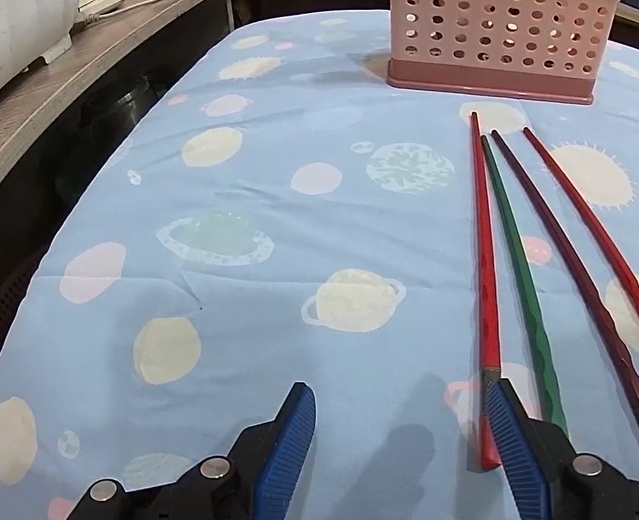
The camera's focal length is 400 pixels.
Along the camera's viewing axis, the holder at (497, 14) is 237 millimetres out.
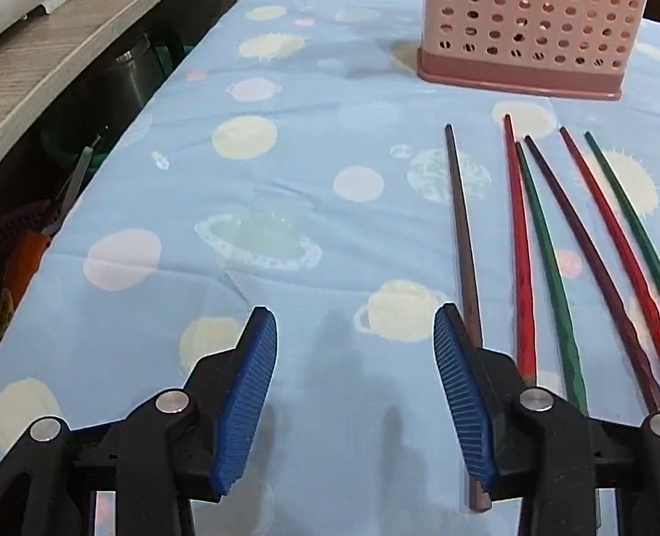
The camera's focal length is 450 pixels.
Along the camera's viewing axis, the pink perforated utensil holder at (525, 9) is 261 millimetres out.
